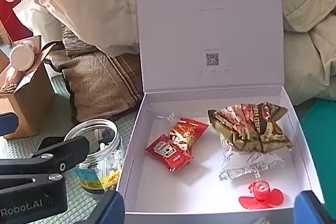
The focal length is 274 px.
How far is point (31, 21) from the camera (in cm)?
49.4
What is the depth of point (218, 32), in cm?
40.1
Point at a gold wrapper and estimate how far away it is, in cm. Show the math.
Pixel: (249, 124)
Endpoints: (246, 104), (252, 151)
Apparent size = sqrt((252 - 246)^2 + (151 - 104)^2) = 47 px
Actual size: about 5.7 cm
Depth = focal length * actual size / apparent size = 274 * 5.7 / 47 = 33.2 cm
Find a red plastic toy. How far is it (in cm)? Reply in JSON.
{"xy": [262, 195], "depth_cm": 30.7}
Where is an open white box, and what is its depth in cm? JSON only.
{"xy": [211, 220], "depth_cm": 26.5}
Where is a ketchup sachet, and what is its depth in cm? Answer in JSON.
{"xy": [167, 153], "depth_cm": 37.7}
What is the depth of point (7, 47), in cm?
80.7
